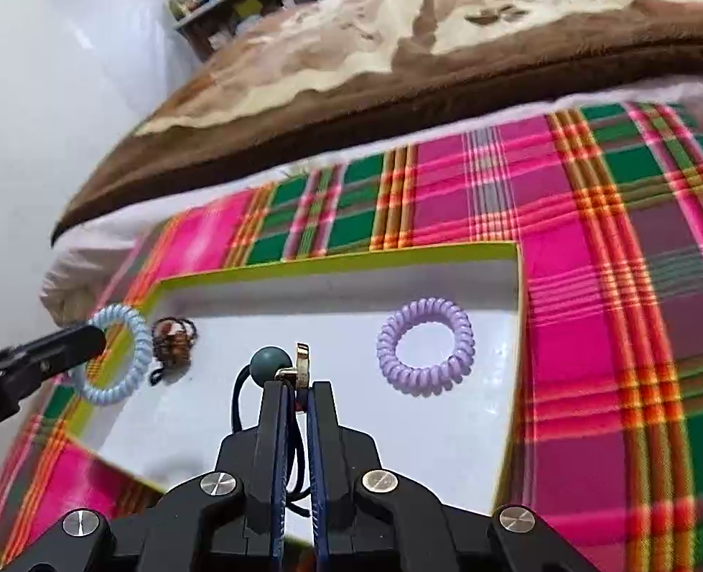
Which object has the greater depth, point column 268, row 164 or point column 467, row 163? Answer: Point column 268, row 164.
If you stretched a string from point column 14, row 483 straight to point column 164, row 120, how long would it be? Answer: 821 millimeters.
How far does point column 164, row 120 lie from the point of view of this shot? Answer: 876 millimeters.
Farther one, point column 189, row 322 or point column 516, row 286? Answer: Point column 189, row 322.
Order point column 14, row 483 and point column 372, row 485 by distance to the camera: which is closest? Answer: Point column 372, row 485.
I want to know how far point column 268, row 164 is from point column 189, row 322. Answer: 302 millimeters.
